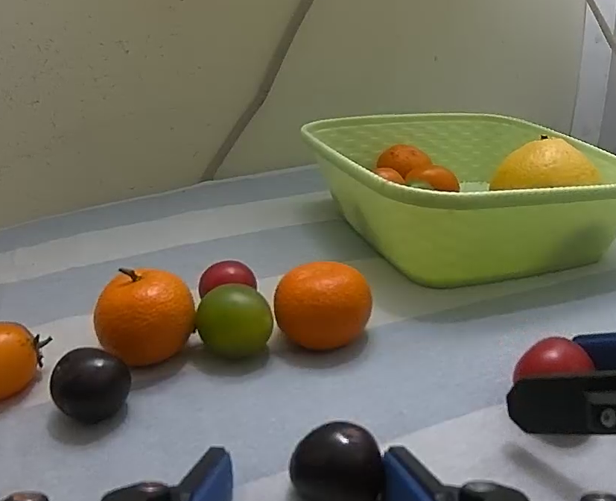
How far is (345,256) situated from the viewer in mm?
303

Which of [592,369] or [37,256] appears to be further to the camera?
[37,256]

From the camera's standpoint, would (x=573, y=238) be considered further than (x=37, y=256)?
No

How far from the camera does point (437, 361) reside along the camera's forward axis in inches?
8.46

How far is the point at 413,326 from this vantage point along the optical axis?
0.238 metres

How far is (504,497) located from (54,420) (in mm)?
162

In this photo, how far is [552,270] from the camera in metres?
0.281

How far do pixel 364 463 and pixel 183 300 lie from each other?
0.102m

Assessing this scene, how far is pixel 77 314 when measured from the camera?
25.6 cm

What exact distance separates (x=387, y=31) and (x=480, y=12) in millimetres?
109

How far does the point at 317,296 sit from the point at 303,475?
0.081m

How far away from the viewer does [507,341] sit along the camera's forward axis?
8.92 inches

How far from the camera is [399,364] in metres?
0.214

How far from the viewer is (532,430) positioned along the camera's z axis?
0.161 m

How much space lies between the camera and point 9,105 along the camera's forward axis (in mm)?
367

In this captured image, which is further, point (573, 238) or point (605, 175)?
point (605, 175)

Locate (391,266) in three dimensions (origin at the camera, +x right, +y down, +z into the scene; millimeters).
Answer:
(44, 8, 291)

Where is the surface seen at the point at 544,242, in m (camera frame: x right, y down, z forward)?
(0.119, -0.007, 0.262)

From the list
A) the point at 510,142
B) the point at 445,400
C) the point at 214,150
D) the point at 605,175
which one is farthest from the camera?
the point at 214,150

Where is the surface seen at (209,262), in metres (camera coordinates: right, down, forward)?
(-0.054, 0.006, 0.302)

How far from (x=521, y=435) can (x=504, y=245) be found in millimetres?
106

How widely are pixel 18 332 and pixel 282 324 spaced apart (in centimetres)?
10.7

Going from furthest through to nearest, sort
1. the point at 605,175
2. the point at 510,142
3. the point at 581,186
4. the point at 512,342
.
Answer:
the point at 510,142, the point at 605,175, the point at 581,186, the point at 512,342
